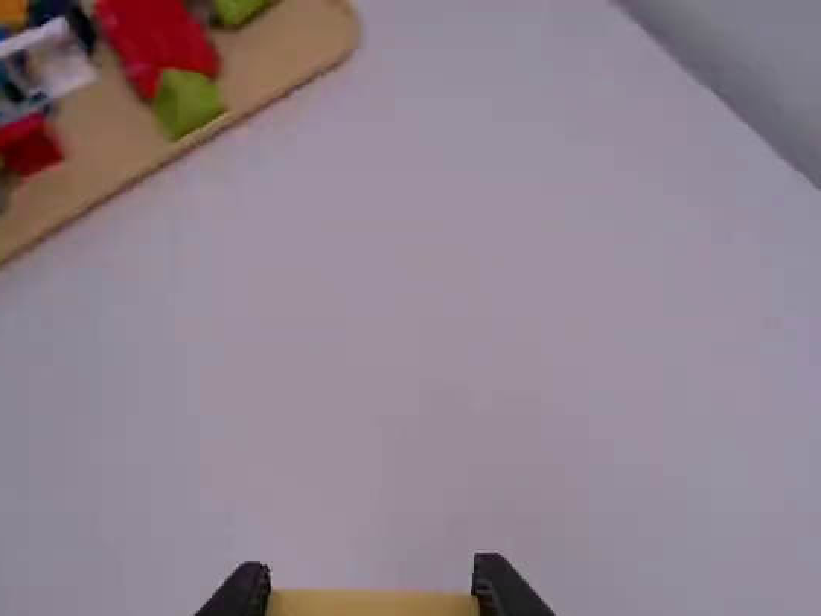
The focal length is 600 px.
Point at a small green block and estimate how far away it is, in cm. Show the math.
Pixel: (188, 99)
Opposite edges: (156, 113), (216, 83)
Apparent span = √((216 − 156)² + (113 − 83)²) = 67 px
True span ≈ 4.4 cm
Depth = focal length × true span / apparent span = 600 × 4.4 / 67 = 39.4 cm
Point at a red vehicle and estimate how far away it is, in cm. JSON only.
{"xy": [165, 37], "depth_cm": 38.8}
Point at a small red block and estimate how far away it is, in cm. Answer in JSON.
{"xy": [28, 145], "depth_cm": 37.7}
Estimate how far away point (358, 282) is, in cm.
35.8
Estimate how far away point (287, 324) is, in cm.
35.3
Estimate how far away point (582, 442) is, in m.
0.32
